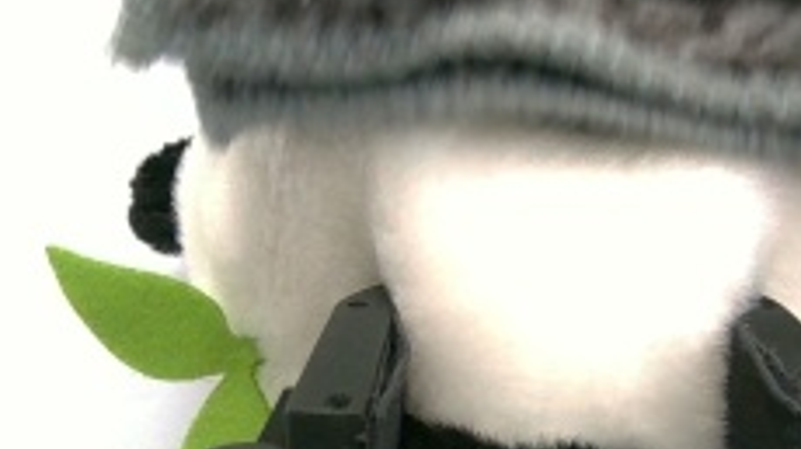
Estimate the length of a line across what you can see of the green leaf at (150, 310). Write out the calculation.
Actual span: about 1.9 cm
Opposite edges: (135, 368), (159, 278)
Span in the image = sqrt((159 - 135)^2 + (368 - 278)^2) = 93 px
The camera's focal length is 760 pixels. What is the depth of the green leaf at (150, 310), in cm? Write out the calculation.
Distance from the camera = focal length * actual span / span in the image = 760 * 1.9 / 93 = 15.5 cm
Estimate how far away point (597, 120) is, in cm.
10.9
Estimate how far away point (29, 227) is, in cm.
18.2
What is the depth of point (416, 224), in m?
0.111
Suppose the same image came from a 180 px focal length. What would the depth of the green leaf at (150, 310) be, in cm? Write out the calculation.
Distance from the camera = focal length * actual span / span in the image = 180 * 1.9 / 93 = 3.7 cm
